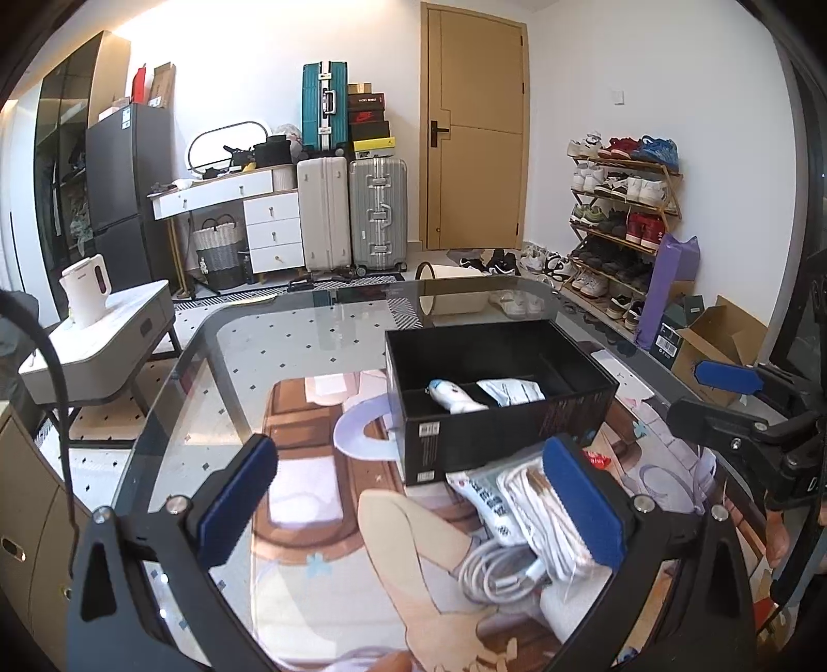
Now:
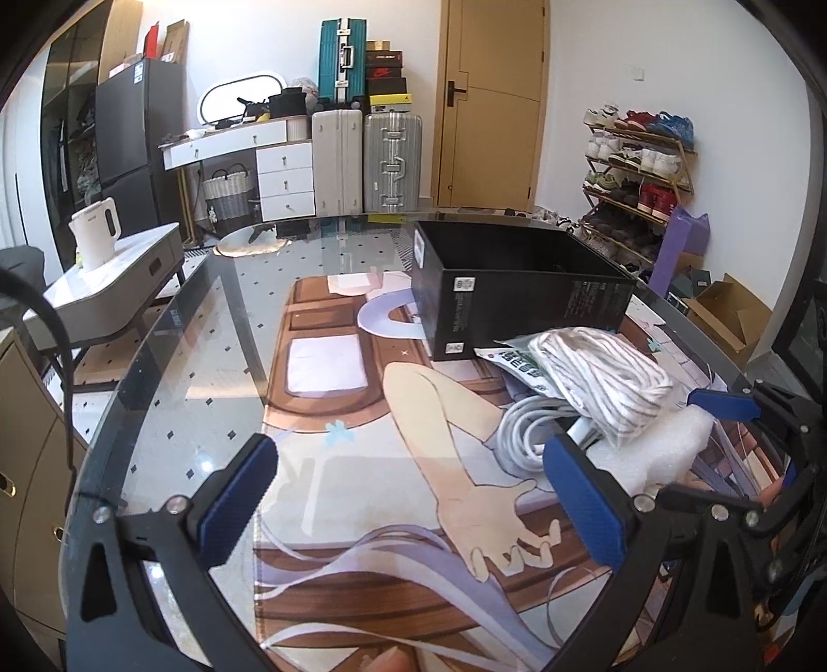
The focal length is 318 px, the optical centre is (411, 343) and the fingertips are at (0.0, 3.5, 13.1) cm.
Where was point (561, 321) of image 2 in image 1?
[536, 439]
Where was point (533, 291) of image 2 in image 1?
[504, 421]
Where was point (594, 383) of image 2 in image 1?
[552, 534]
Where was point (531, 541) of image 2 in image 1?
[489, 658]
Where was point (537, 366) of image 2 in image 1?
[503, 502]
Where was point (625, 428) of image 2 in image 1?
[573, 581]
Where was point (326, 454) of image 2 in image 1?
[307, 587]
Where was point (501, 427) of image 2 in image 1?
[465, 564]
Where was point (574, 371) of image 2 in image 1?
[534, 516]
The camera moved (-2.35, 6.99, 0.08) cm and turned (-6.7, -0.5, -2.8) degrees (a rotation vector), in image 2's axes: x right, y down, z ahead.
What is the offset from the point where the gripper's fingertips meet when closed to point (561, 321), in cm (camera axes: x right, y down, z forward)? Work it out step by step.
Match in image 1: (536, 439)
Lens distortion: too large to triangulate
Depth ≈ 23.2 cm
Right of the camera ≈ 11.9 cm
Down from the camera ≈ -1.8 cm
From the fingertips = (right, down, depth) - fingertips = (11.9, -1.8, 23.2) - (0.0, 3.5, 13.1) = (11.9, -5.3, 10.1) cm
If I closed now, would that point be between the fingertips? no
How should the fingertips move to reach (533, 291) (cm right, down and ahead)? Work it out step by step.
Match in image 1: (504, 421)
Lens distortion: too large to triangulate
Depth ≈ 21.1 cm
Right of the camera ≈ 8.6 cm
Down from the camera ≈ -3.7 cm
From the fingertips = (right, down, depth) - fingertips = (8.6, -3.7, 21.1) - (0.0, 3.5, 13.1) = (8.6, -7.2, 8.0) cm
If I closed now, would that point be between the fingertips? no
